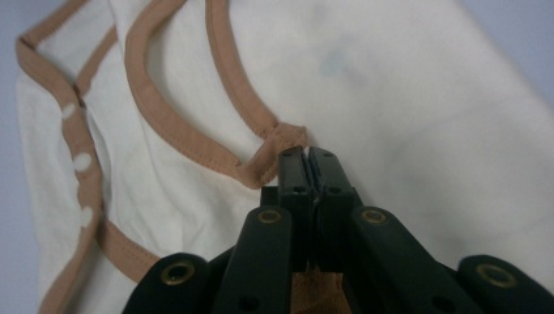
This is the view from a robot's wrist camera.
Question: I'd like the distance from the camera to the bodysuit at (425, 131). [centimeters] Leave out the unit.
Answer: 12.3

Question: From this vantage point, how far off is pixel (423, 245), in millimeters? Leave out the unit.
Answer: 109

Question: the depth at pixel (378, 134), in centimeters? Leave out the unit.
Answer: 12.5

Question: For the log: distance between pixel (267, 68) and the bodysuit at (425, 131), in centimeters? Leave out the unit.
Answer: 7.9

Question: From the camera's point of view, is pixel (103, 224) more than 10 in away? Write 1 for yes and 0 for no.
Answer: 0

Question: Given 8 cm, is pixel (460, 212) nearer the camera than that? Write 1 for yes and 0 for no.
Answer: 0

